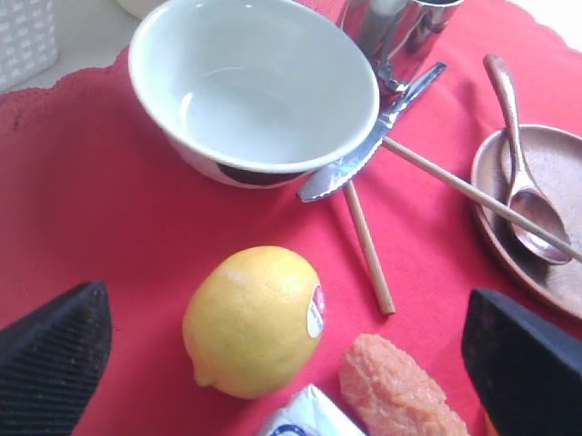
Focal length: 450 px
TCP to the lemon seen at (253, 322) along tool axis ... 1.3 inches.
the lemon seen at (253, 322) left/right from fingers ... Left: 0.6 inches.
